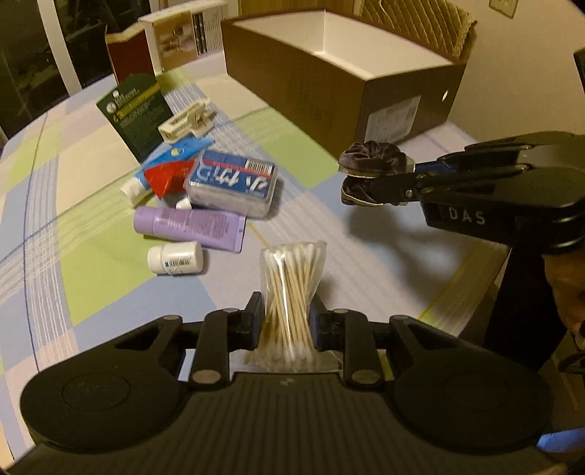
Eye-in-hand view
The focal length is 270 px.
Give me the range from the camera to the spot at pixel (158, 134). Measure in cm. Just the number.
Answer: 33.2
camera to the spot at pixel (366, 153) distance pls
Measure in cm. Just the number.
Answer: 18.5
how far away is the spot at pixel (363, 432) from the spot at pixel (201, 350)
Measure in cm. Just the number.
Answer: 5.1
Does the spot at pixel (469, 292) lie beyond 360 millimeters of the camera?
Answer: nope
